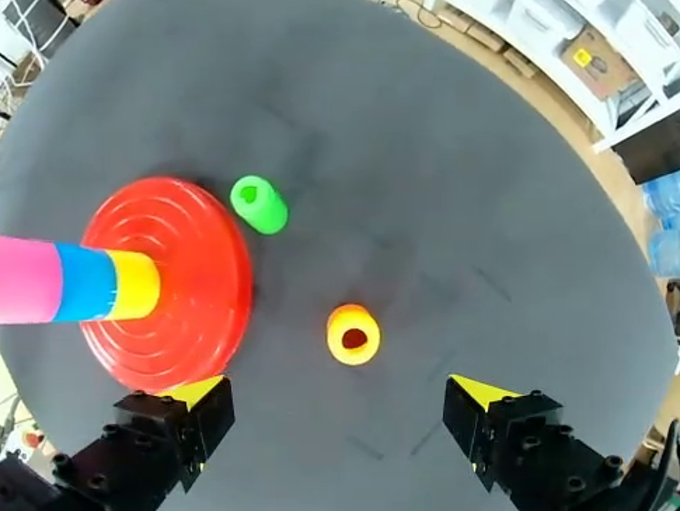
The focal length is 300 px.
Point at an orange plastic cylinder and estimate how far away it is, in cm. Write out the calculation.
Position in the image: (352, 329)
Edges: (327, 334), (379, 334)
Apparent span = 379 - 327 = 52 px
True span ≈ 2.7 cm
Depth = focal length · true span / apparent span = 300 · 2.7 / 52 = 15.6 cm
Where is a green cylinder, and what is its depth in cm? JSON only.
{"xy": [258, 202], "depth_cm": 15.6}
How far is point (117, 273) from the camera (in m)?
0.137
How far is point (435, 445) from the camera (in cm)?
20.4
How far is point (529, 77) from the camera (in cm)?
97.6
